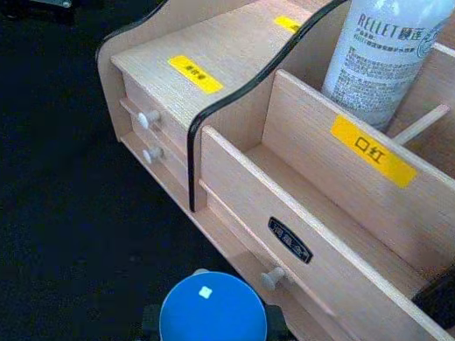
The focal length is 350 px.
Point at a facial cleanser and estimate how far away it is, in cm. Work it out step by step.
Location: (386, 52)
Endpoints: (343, 24), (421, 67)
Span in the image = sqrt((421 - 343)^2 + (67 - 24)^2) = 89 px
True span ≈ 4.4 cm
Distance = focal length * true span / span in the image = 350 * 4.4 / 89 = 17.3 cm
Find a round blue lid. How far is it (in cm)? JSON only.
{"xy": [211, 321], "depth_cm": 17.1}
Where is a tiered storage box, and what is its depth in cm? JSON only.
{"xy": [312, 224], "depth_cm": 16.2}
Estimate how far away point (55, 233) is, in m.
0.262
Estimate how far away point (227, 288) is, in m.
0.181
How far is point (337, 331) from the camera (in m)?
0.196
